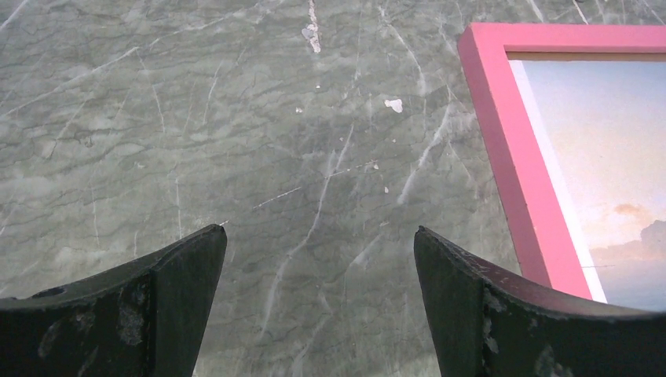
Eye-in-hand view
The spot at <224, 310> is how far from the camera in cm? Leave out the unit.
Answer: 16.8
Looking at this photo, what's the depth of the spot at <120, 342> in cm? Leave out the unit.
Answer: 7.6
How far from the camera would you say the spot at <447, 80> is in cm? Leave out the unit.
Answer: 23.7
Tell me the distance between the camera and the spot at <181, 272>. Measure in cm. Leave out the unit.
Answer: 10.5
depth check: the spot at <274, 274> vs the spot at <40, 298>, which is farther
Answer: spot at <274, 274>
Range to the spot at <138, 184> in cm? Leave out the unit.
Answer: 18.8
